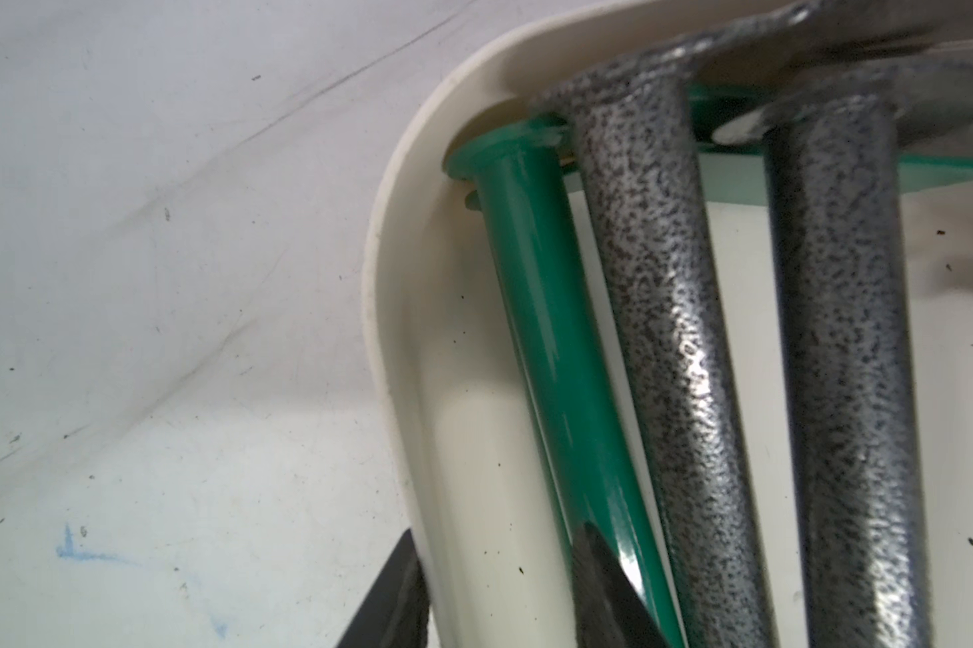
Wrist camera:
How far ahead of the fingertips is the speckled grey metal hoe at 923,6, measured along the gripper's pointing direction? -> About 23 mm.
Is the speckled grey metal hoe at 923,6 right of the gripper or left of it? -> For the speckled grey metal hoe at 923,6, it's right.
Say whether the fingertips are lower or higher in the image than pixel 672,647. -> The fingertips are higher in the image.
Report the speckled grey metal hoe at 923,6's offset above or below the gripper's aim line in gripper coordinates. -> The up/down move of the end effector in its own frame that lines it up with the speckled grey metal hoe at 923,6 is 94 mm up.
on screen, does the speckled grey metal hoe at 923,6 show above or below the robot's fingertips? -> In the photo, the speckled grey metal hoe at 923,6 is above the robot's fingertips.
